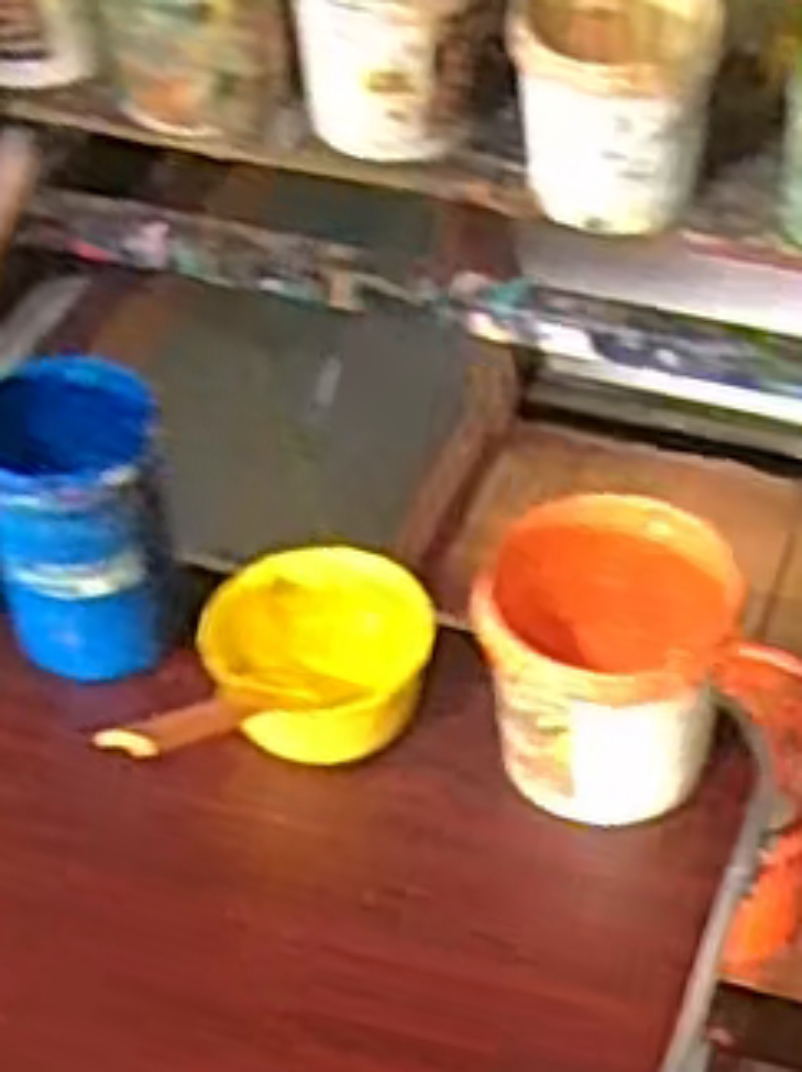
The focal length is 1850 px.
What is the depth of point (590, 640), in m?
0.87
